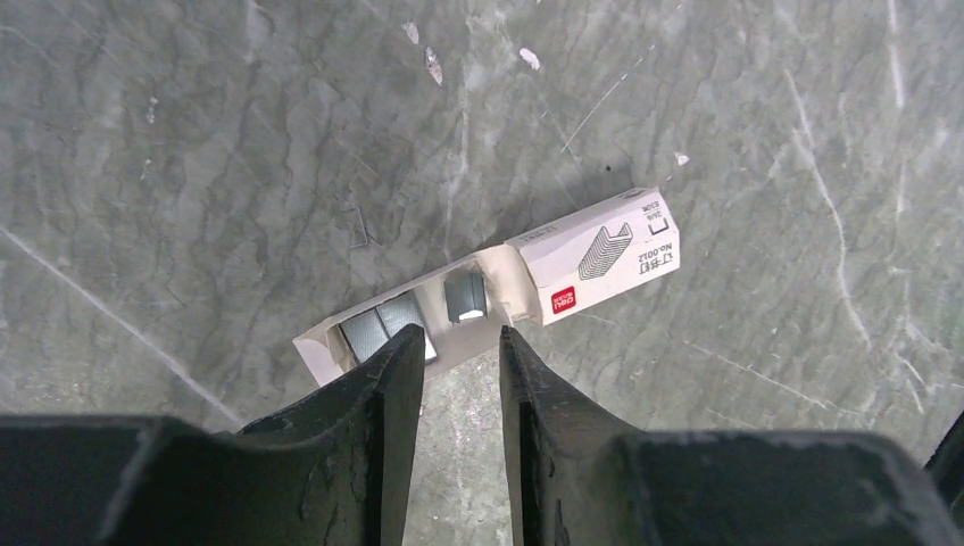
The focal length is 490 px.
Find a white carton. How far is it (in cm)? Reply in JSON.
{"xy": [590, 263], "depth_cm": 15.7}
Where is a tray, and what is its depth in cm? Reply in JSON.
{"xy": [324, 347], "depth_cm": 16.0}
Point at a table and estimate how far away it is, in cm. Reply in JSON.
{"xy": [171, 171], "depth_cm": 14.7}
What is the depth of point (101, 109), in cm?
14.0
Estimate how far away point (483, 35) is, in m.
0.156
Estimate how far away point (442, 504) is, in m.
0.195
